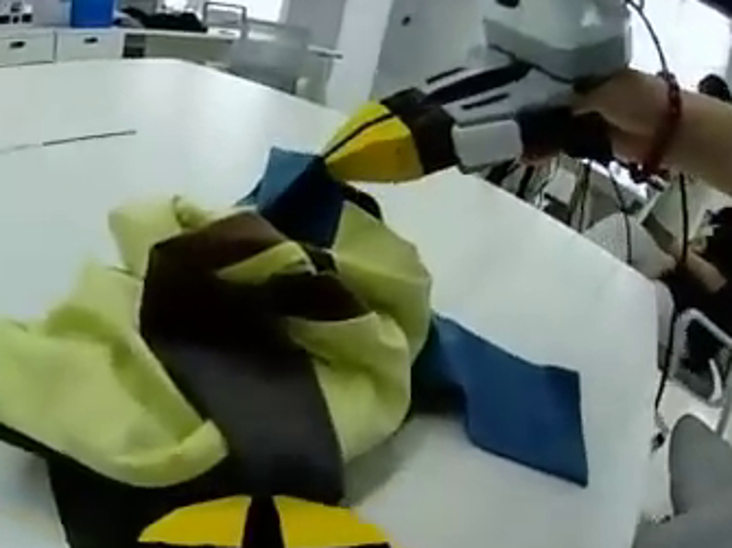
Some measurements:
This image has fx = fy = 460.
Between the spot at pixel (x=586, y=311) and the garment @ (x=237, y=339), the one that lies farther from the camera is the spot at pixel (x=586, y=311).
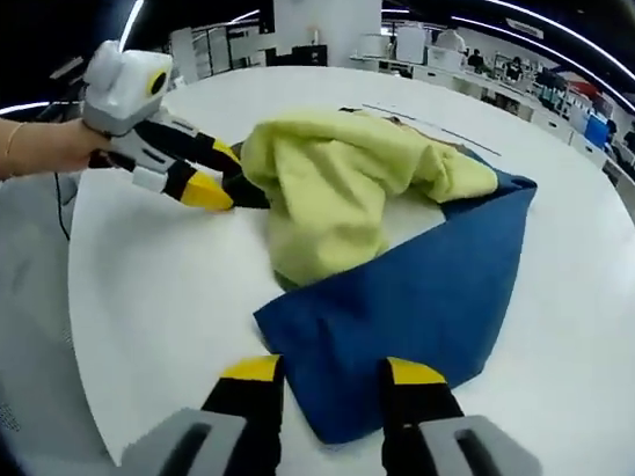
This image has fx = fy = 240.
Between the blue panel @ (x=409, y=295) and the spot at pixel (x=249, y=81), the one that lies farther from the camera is the spot at pixel (x=249, y=81).
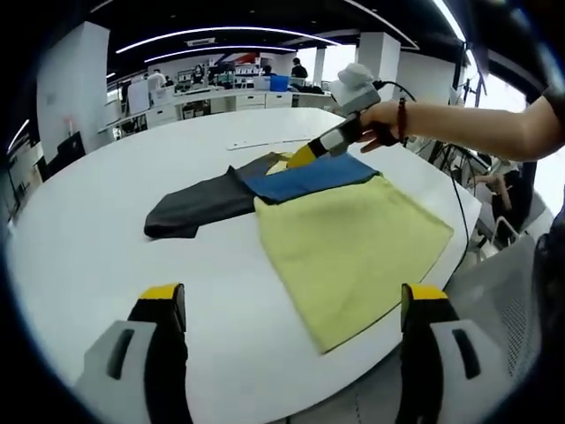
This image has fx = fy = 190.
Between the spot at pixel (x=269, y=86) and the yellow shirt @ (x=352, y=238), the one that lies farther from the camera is the spot at pixel (x=269, y=86).
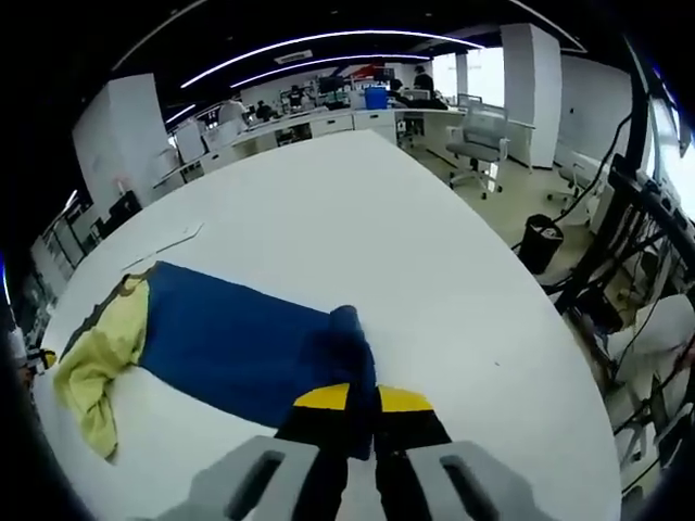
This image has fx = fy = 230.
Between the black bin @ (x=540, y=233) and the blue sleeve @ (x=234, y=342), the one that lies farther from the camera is the black bin.
